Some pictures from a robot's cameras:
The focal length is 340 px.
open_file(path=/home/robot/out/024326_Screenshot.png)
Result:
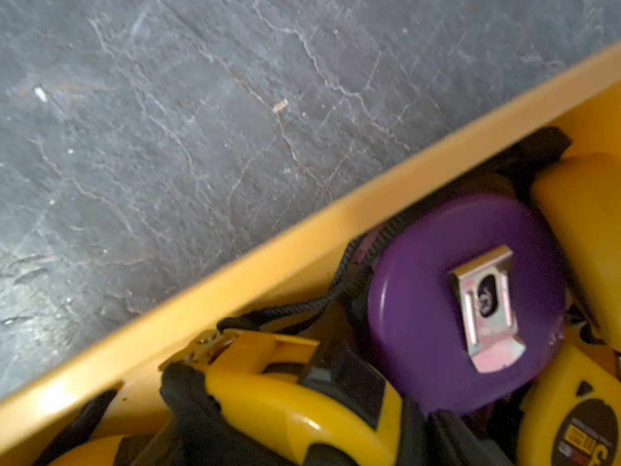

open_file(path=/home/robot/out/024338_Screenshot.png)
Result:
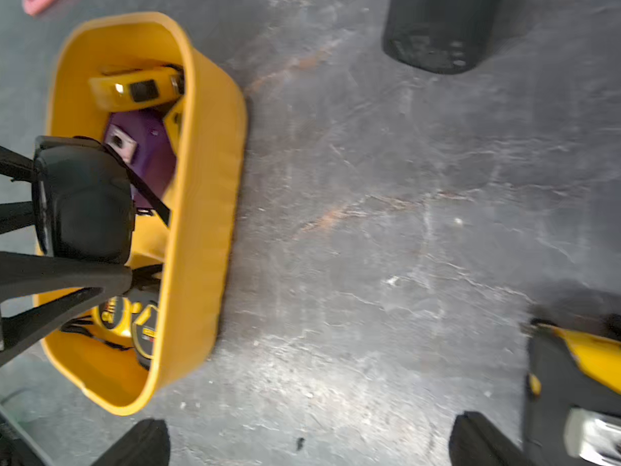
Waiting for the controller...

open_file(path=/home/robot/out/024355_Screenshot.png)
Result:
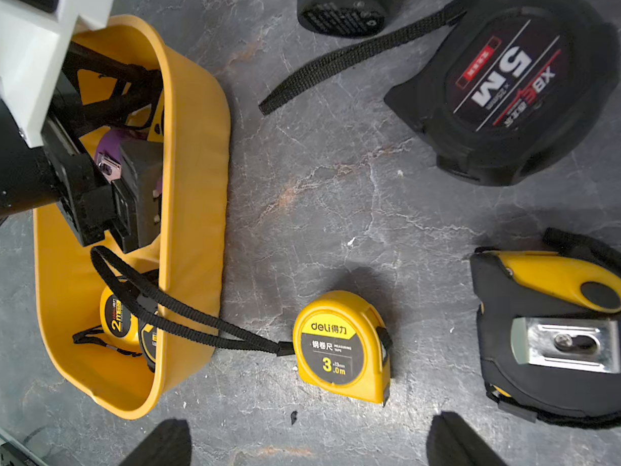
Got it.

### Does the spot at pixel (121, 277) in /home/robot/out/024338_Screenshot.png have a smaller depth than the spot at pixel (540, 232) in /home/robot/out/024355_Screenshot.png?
no

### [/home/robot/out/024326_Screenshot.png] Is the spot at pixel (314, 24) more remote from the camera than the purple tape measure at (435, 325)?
yes

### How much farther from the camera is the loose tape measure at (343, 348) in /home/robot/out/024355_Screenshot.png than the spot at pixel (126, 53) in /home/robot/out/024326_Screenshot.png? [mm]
79 mm

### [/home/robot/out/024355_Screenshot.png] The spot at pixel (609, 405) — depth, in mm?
128 mm

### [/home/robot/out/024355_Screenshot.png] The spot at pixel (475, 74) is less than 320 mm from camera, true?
yes

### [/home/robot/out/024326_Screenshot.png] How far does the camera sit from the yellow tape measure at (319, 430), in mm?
64 mm

